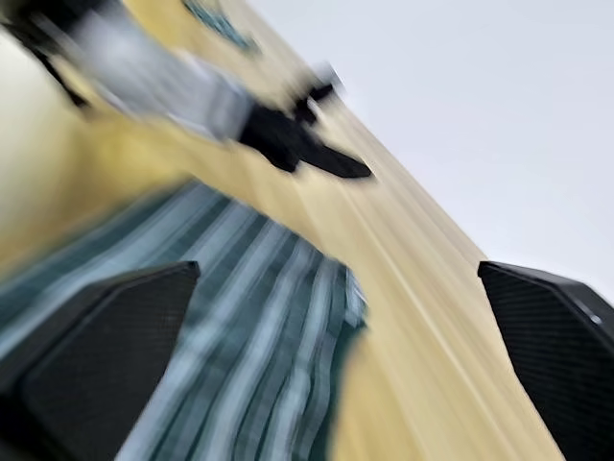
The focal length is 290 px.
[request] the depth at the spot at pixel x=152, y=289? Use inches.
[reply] Approx. 2.9 in.
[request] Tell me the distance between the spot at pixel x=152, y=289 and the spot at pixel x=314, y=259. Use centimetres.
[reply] Approx. 28.5 cm.
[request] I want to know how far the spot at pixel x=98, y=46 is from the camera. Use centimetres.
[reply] Approx. 18.1 cm.
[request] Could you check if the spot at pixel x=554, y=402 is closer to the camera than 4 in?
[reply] Yes.
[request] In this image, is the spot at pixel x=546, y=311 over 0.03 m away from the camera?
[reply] Yes.
